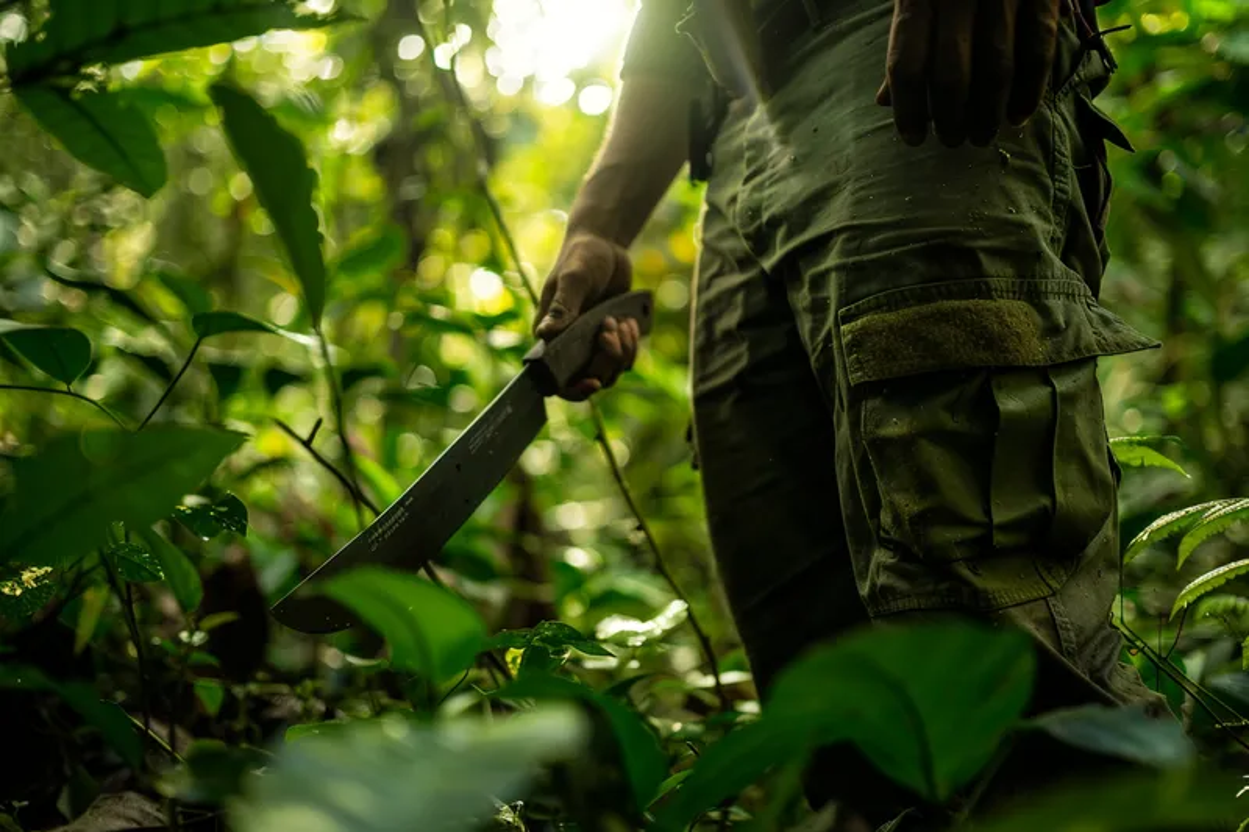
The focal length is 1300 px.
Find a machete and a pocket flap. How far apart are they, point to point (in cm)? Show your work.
Machete: pixel (459, 470), depth ≈ 100.8 cm
Pocket flap: pixel (979, 328), depth ≈ 80.9 cm
Offset across the image ≈ 36.3 cm
Depth offset = 100.8 - 80.9 = 19.9 cm
Distance = √(offset across the image² + depth offset²) = √(36.3² + 19.9²) = 41.4 cm
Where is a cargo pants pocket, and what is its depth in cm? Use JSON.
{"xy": [979, 439], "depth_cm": 81.0}
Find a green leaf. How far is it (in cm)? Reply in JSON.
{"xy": [878, 712], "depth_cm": 56.1}
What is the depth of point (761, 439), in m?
1.065
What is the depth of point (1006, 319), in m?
0.812
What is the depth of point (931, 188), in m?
0.843
